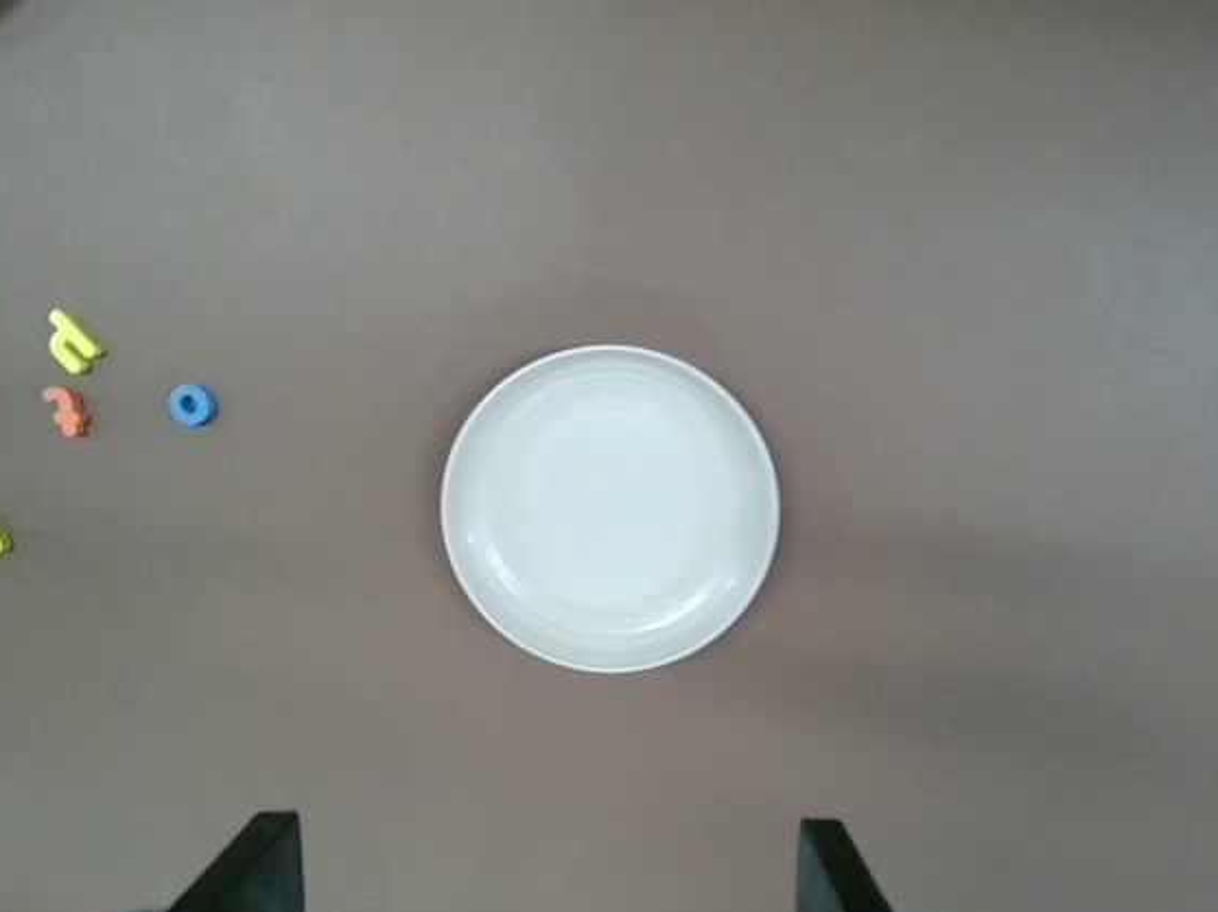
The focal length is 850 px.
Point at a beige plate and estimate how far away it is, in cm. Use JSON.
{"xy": [611, 506], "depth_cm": 51.6}
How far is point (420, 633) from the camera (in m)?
0.55
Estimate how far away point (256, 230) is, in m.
0.49
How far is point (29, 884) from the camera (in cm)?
61.8
